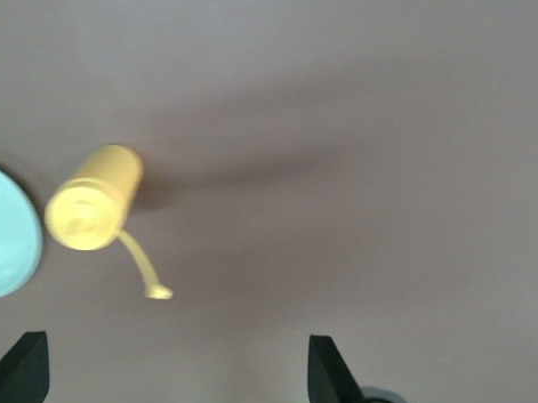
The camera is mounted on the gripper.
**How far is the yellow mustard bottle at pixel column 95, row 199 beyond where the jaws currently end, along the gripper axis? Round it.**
23 centimeters.

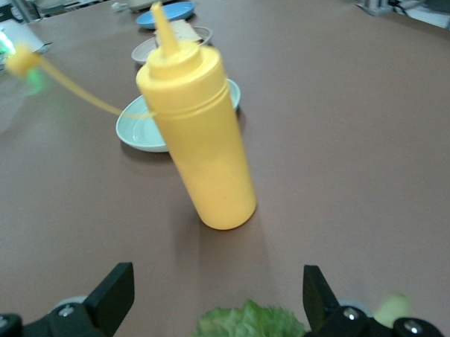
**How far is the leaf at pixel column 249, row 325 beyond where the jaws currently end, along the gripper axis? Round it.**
4 centimeters.

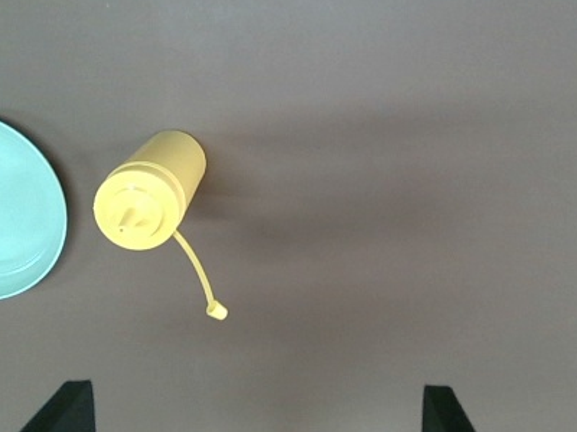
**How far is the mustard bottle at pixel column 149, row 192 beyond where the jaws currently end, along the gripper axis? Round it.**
24 centimeters.

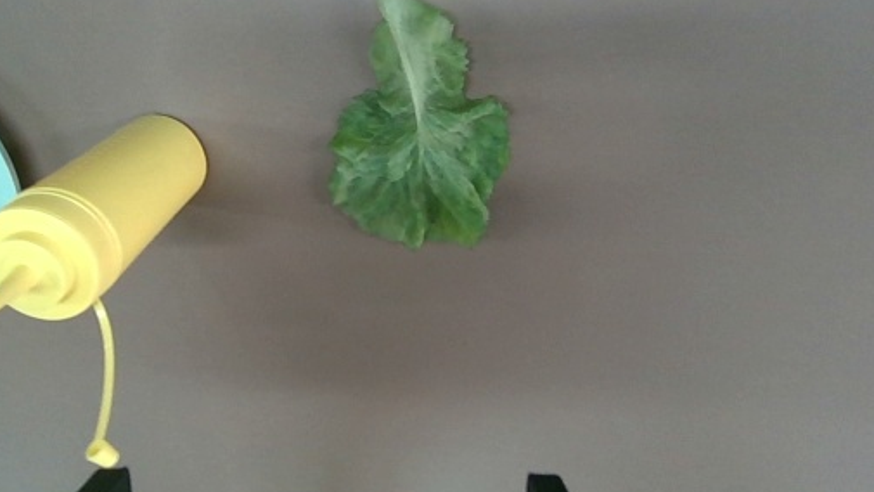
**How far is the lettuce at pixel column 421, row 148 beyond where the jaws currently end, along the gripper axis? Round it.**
28 centimeters.

